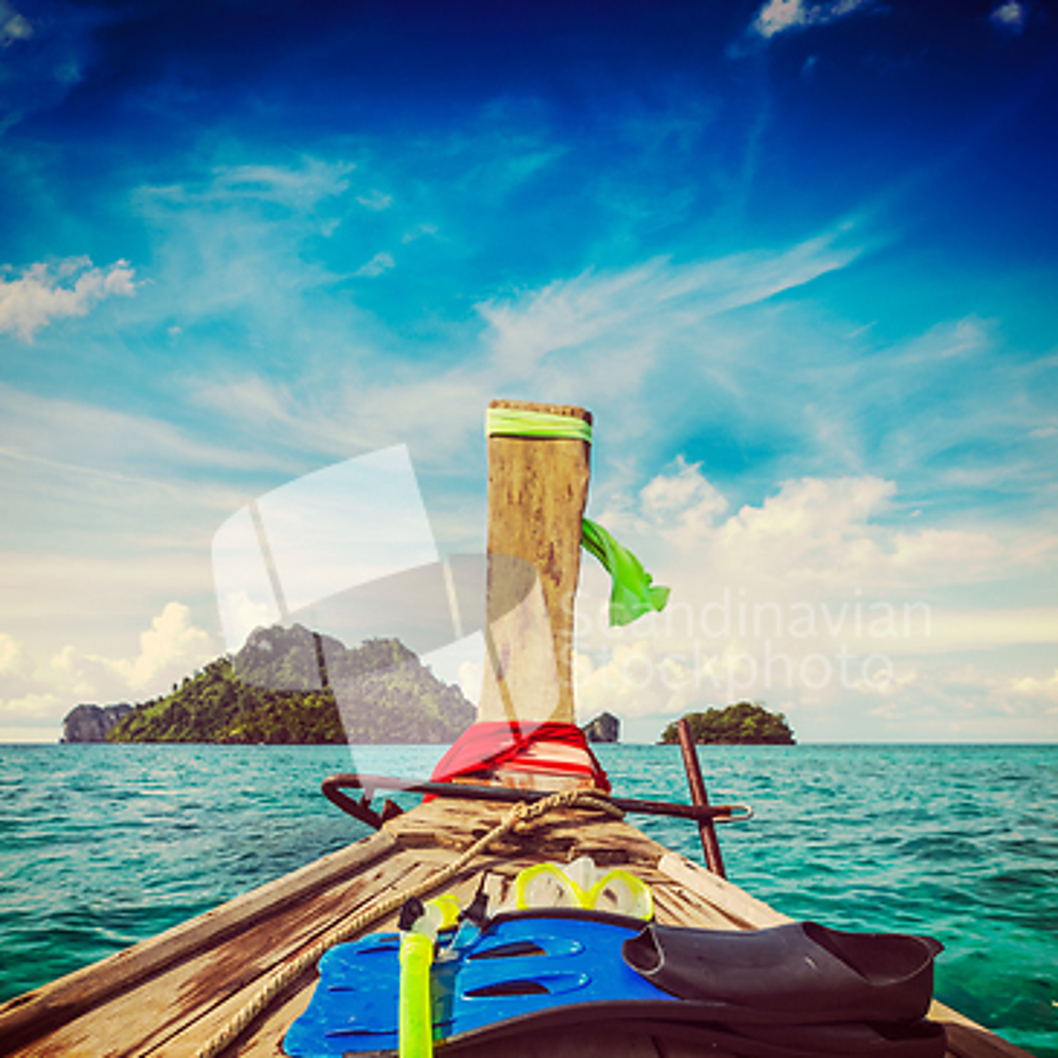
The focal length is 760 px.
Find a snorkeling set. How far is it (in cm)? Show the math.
Location: (613, 986)
Edges: (305, 1010), (931, 981)
Size in pixels = sqrt((931 - 305)^2 + (1010 - 981)^2) = 627 px
Actual size ≈ 59.0 cm
Distance from the camera = focal length * actual size / size in pixels = 760 * 59.0 / 627 = 71.5 cm
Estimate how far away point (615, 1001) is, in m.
0.699
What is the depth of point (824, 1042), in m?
0.704
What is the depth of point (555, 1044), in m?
0.732
